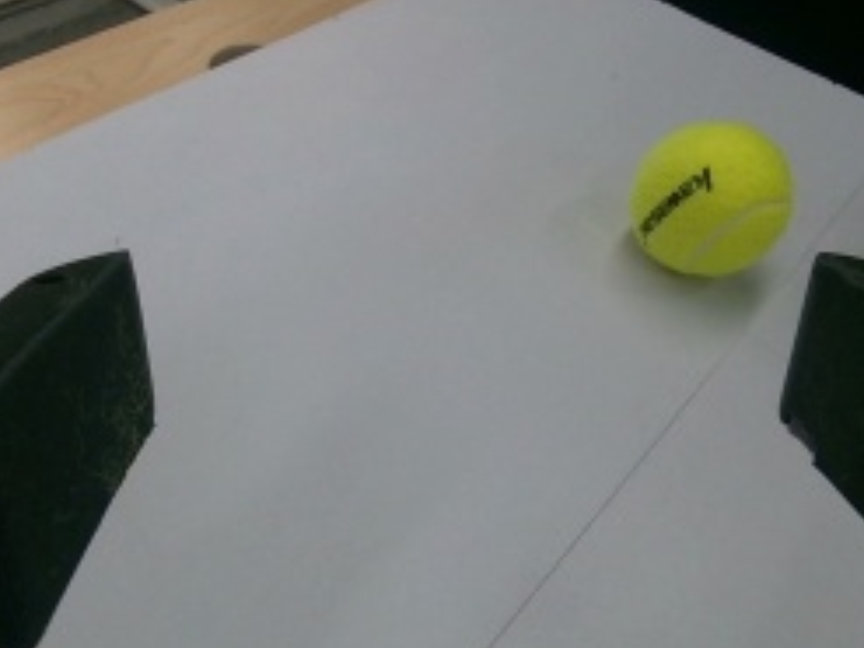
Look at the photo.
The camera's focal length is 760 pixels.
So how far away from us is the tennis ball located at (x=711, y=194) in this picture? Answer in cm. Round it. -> Close to 30 centimeters.
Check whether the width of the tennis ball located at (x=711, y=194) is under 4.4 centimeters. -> no
